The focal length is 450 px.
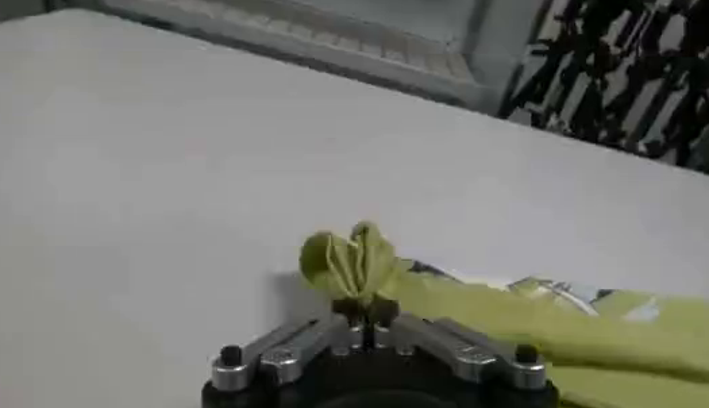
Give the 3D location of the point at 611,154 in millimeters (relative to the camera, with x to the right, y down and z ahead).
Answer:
(358, -69, 632)

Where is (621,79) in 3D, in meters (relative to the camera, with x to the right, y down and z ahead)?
(0.681, -0.319, 1.151)

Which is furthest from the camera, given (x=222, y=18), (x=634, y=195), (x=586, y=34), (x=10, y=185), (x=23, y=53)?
(x=586, y=34)

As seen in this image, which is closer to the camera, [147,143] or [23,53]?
[147,143]

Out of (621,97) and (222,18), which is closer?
(222,18)

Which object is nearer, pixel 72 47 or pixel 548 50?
pixel 72 47

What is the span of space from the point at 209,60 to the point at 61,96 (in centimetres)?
20.5

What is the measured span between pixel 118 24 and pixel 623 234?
63.1cm

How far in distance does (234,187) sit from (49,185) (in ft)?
0.376

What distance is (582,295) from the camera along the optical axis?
0.308m

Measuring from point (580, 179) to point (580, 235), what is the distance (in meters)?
0.149

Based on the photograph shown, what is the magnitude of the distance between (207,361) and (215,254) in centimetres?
7.3

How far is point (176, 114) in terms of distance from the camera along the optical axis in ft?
1.286

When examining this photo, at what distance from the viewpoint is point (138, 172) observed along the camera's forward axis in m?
0.304

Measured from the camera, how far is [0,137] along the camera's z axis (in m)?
0.295

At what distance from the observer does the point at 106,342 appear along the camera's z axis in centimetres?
19.1

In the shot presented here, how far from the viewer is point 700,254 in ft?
1.419

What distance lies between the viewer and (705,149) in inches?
53.06

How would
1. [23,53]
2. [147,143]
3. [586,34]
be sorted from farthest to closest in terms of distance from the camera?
1. [586,34]
2. [23,53]
3. [147,143]

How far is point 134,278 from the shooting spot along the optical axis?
225mm

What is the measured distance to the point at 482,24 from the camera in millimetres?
1191

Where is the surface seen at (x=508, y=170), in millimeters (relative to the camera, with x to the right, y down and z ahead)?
(165, -36, 485)

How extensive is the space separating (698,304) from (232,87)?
0.460 meters
